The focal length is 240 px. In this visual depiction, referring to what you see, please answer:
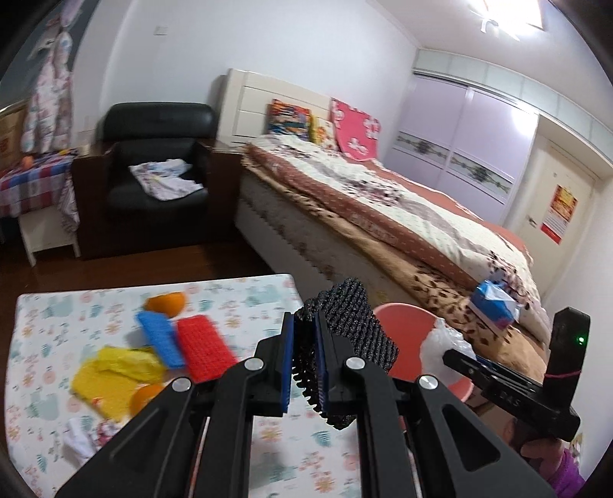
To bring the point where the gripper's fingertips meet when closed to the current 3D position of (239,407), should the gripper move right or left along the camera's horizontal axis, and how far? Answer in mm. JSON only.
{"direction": "left", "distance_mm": 19}

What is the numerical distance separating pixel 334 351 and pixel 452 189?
2.927 m

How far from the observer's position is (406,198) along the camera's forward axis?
796mm

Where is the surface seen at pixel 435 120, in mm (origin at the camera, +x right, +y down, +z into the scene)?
(1627, -1744, 2244)

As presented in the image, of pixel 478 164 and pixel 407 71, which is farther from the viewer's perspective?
pixel 407 71

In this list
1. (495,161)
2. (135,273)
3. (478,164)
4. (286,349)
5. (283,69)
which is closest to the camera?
(286,349)

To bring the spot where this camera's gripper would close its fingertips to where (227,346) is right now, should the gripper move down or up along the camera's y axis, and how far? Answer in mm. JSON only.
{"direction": "down", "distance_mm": 72}

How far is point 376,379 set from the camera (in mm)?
69

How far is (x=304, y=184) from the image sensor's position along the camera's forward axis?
919 mm

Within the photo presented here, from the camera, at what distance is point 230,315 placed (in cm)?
33.2

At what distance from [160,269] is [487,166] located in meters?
3.064

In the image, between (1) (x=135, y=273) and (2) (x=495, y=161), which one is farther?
(2) (x=495, y=161)

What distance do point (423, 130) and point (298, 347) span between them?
3230 mm

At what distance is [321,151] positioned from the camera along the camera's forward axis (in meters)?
1.558

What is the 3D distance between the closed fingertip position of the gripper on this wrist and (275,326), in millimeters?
225

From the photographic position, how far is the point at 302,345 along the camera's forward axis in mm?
123

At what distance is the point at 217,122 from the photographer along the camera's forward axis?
140.8cm

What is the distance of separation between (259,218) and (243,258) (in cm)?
28.7

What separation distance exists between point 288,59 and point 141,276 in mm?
1945

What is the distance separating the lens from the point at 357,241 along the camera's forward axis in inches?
27.66

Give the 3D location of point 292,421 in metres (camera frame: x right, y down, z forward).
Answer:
(-0.014, 0.184, 0.225)

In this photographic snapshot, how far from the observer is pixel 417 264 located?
2.061 ft

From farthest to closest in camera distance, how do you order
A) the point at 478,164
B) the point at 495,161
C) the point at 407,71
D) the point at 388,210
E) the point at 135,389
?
the point at 407,71
the point at 478,164
the point at 495,161
the point at 388,210
the point at 135,389

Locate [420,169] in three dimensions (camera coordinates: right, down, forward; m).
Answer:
(1.462, -1.153, 2.587)

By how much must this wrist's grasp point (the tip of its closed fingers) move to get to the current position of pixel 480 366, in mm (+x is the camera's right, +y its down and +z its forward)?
(166, 66, 31)

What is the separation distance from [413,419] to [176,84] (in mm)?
1930

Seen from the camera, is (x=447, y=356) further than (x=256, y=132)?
No
